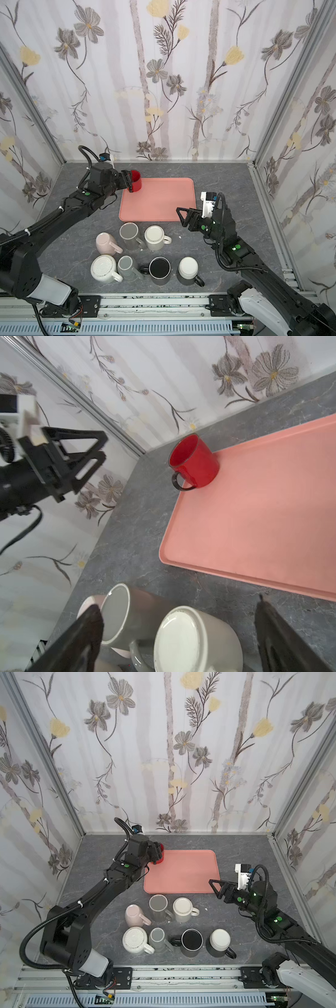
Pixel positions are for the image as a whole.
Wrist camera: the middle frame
How far should I advance the hand so its fingertips are level with the cream mug @ (181, 645)? Reply in plain English.
Around 0.079 m forward.

In the image seen by the wrist camera, must the arm shift upward or downward to aim at the cream mug @ (181, 645)? Reply in plain English.
Should be down.

